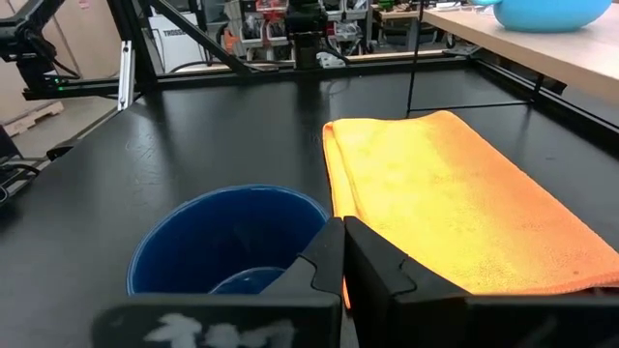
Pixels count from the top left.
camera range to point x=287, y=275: 6 centimetres.
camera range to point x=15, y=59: 67 centimetres.
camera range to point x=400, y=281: 6 centimetres.
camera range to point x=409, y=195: 32 centimetres.
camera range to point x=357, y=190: 33 centimetres.
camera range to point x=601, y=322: 3 centimetres.
